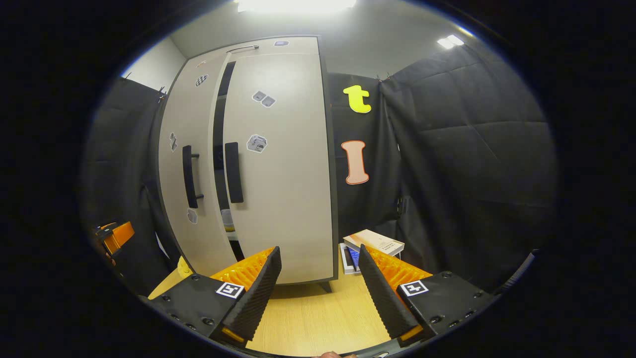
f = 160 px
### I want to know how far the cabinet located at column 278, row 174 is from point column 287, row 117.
5.6 inches

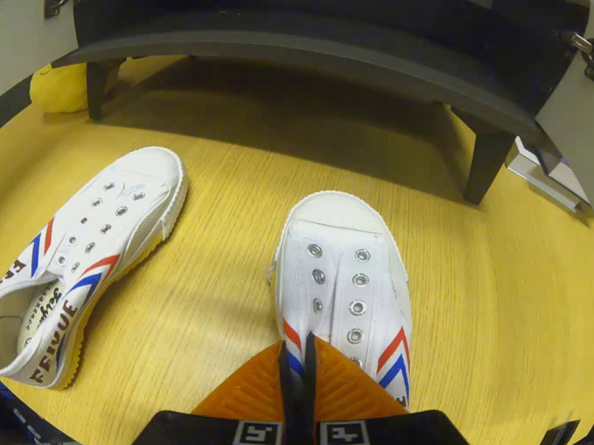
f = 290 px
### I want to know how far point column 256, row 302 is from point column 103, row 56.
10.8 inches

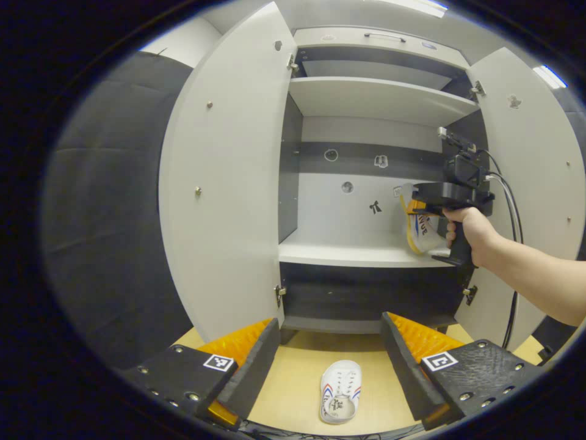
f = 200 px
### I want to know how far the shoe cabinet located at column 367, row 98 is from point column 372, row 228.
17.7 inches

